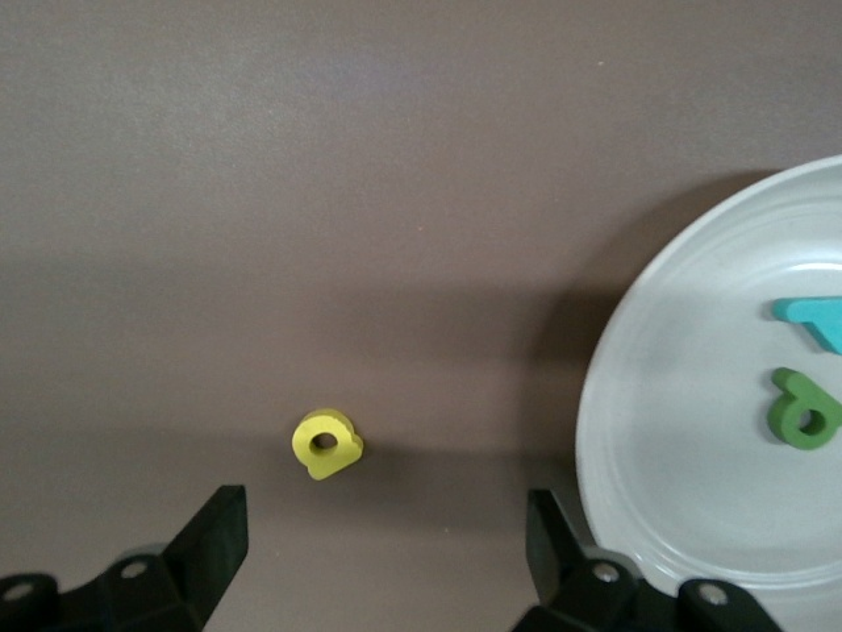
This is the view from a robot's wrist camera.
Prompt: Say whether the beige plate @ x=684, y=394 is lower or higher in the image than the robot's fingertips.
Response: higher

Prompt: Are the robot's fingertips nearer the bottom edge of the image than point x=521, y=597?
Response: no

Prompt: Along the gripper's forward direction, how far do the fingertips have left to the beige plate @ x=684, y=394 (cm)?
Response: 4.2 centimeters

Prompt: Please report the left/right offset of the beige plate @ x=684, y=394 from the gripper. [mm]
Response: right: 116 millimeters

